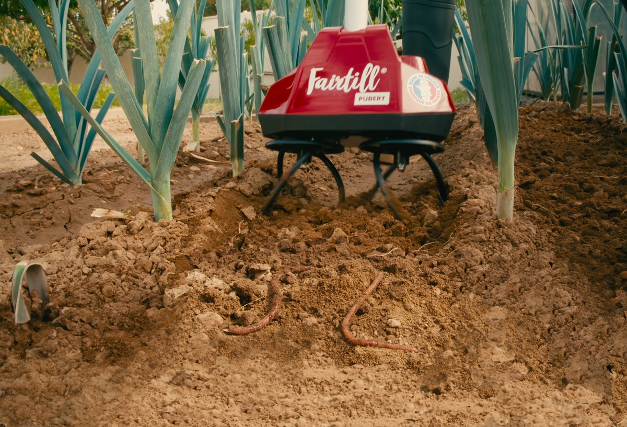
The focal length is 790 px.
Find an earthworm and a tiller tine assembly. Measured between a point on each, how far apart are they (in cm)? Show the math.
Earthworm: at (273, 304), depth ≈ 91.7 cm
Tiller tine assembly: at (401, 165), depth ≈ 115.3 cm
Difference in the image plane ≈ 24.8 cm
Depth difference = 115.3 - 91.7 = 23.6 cm
Straight-line distance = √(difference in the image plane² + depth difference²) = √(24.8² + 23.6²) = 34.2 cm
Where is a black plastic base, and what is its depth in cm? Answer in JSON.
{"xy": [358, 126], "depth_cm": 107.2}
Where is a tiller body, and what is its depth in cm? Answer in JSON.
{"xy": [358, 107], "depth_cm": 107.1}
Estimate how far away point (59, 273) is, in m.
0.971
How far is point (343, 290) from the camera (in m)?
0.914
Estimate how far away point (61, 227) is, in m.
1.165
